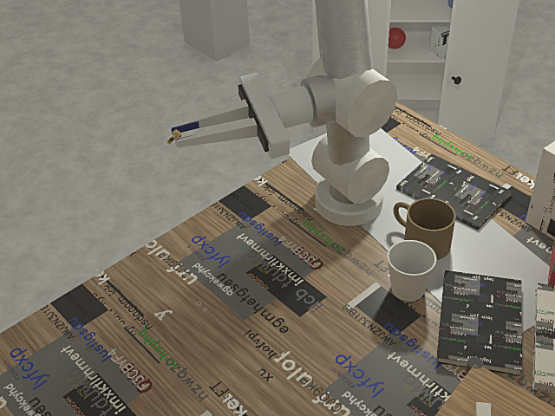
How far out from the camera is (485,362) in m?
1.261

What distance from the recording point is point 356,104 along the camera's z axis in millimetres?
1197

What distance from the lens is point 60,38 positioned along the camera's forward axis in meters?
3.689

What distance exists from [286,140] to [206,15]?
91.74 inches

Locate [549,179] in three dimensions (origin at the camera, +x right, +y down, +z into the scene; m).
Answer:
(0.476, -0.049, 1.412)

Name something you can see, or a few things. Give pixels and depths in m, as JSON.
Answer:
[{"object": "mug", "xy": [430, 219], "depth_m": 1.484}, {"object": "book", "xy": [455, 190], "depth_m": 1.563}]

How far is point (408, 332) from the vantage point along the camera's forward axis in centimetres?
132.9

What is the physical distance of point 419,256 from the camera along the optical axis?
4.534 feet

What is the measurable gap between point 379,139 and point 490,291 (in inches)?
18.36

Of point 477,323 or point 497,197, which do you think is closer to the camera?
point 477,323

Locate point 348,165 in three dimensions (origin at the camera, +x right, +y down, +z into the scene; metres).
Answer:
(0.126, -0.075, 1.435)

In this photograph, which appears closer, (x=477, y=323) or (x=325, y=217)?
(x=477, y=323)

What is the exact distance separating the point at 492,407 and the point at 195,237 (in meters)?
0.686

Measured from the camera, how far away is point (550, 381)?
1.227 metres

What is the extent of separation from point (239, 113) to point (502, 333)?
55.0 cm

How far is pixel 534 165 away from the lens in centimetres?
292.8

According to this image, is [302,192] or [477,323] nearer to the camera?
[477,323]

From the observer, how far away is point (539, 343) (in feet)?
4.198
